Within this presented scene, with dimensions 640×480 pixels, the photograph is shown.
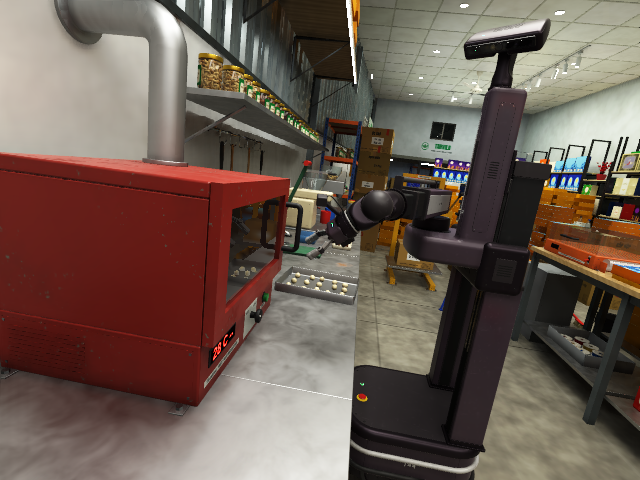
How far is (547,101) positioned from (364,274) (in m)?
8.065

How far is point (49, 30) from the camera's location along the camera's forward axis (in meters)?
0.706

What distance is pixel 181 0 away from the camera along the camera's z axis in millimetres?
1167

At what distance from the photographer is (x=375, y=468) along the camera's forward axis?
1326mm

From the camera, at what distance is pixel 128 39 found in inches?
36.51

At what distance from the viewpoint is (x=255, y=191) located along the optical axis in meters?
0.617

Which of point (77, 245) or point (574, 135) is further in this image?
point (574, 135)

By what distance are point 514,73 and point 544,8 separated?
2813 mm

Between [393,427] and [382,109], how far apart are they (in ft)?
36.322

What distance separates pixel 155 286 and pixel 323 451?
0.351 m

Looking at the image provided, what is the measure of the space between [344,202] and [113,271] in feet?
24.034

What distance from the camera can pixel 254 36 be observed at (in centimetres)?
190.3

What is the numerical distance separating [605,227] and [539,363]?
8.079ft

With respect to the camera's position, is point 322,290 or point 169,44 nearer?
point 169,44

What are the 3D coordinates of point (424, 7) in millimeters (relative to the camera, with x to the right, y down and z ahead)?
(1484, -3302, 4797)

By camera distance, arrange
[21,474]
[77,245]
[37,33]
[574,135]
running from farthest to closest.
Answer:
[574,135] → [37,33] → [77,245] → [21,474]

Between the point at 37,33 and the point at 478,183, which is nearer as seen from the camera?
the point at 37,33

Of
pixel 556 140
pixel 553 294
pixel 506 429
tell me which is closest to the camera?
pixel 506 429

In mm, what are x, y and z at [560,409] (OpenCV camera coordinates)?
(1436, 1012, 2017)

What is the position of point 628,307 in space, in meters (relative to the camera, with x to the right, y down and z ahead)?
(1.612, 0.353, 1.766)

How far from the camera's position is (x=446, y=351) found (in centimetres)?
157.7

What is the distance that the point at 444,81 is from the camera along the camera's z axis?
8.150m

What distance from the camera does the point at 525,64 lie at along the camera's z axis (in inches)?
253.17
